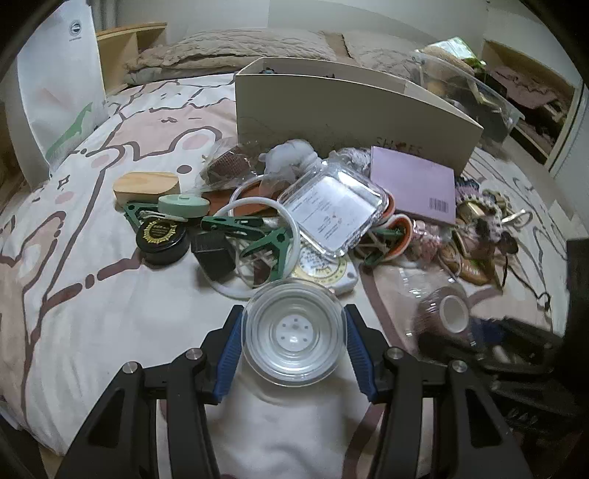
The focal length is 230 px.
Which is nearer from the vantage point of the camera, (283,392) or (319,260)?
(283,392)

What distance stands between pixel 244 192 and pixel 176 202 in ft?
0.223

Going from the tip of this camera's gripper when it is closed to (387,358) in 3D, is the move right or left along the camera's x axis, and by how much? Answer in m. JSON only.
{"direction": "right", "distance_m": 0.036}

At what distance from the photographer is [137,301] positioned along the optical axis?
0.143 metres

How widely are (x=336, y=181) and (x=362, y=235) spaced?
0.057 meters

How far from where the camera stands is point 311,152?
20.5cm

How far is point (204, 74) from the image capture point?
60.3 cm

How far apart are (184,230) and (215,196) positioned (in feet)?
0.186

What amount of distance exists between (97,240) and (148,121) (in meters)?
0.333

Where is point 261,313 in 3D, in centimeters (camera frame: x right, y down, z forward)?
(-1.6, 3.1, 11.4)

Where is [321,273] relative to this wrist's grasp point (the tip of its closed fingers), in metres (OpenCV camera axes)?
(0.022, -0.020, 0.033)

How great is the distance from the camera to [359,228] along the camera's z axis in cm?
16.9

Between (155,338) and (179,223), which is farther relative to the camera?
(179,223)

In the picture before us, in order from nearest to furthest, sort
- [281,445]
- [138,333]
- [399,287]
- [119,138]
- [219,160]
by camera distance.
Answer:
[281,445], [138,333], [399,287], [219,160], [119,138]

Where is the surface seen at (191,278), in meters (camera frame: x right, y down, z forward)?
(-0.078, 0.020, 0.164)

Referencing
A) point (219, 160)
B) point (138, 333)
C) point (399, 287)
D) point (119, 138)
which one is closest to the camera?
point (138, 333)

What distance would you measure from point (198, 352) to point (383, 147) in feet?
0.854

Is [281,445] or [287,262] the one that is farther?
[287,262]

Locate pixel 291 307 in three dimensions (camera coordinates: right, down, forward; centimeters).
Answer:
(0.0, 3.0, 12.0)

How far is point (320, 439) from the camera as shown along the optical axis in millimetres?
100

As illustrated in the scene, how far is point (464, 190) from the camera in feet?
0.721

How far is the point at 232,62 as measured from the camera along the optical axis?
0.590m

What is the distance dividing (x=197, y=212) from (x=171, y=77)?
846 millimetres

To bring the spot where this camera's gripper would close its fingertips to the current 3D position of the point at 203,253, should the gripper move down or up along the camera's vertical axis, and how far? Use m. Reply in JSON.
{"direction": "up", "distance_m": 0.034}

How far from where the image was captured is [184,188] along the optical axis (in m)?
0.229

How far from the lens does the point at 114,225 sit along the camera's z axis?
0.183 metres

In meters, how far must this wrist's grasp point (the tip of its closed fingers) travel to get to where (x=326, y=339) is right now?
0.029
